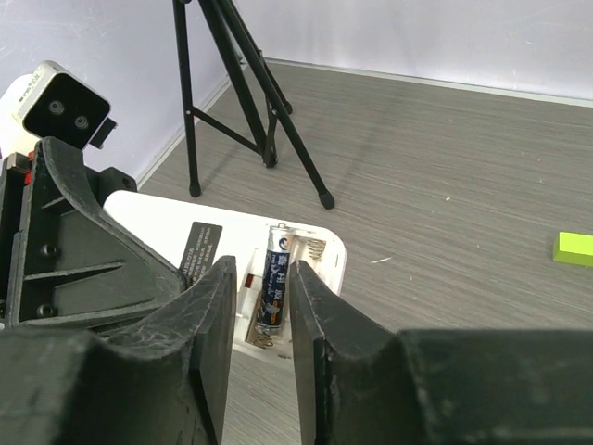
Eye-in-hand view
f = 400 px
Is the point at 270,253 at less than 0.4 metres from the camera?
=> Yes.
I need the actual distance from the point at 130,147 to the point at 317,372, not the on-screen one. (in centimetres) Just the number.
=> 74.2
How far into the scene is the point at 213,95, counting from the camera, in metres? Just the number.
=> 0.792
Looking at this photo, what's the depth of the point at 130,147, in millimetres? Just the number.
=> 730
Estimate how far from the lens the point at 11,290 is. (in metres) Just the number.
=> 0.173
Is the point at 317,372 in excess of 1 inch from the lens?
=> Yes.
